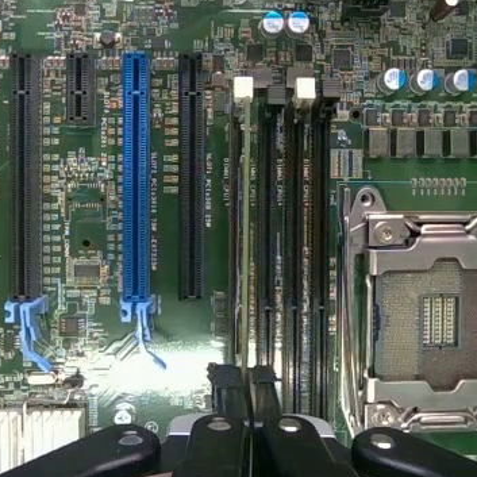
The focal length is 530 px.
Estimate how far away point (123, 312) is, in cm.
19.5
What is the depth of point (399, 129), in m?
0.21
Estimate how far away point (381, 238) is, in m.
0.20
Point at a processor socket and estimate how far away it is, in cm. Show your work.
Position in the image: (441, 319)
Endpoints: (444, 428), (446, 212)
Size in pixels = √((446 − 444)² + (428 − 212)²) = 216 px
Physical size ≈ 8.4 cm
Depth = focal length × physical size ÷ size in pixels = 530 × 8.4 ÷ 216 = 20.6 cm
